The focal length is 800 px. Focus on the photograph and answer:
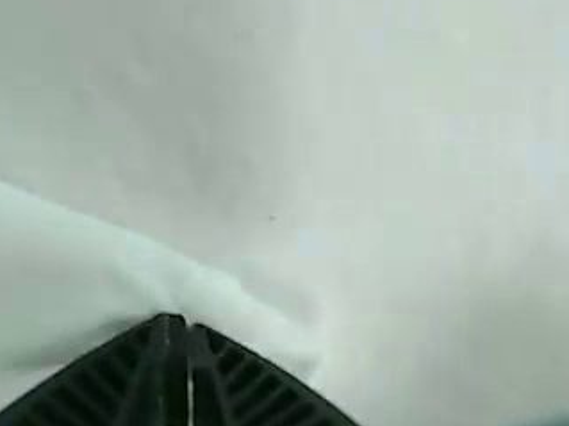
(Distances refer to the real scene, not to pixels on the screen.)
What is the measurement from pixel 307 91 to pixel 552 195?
4.1cm

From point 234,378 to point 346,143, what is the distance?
0.039m

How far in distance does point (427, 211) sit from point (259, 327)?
0.033 metres

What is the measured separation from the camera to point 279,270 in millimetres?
128

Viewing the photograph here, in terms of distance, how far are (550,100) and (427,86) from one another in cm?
1.8

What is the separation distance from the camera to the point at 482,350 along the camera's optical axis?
135 mm

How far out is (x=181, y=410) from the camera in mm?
126

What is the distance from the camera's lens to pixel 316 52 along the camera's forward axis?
0.384ft

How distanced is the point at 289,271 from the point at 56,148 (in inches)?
1.61

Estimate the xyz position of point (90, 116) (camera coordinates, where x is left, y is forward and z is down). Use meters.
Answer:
(0.029, 0.118, -0.014)

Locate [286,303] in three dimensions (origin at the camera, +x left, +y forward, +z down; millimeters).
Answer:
(0, 130, 15)

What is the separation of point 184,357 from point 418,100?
53 millimetres

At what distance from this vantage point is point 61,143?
0.390 feet

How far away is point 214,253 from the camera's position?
12.6 cm

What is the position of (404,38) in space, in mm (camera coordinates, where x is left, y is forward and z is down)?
(-17, 117, -25)

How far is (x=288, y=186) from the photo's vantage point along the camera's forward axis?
0.123 meters

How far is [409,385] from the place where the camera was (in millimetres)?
136

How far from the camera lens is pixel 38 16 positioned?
0.370ft
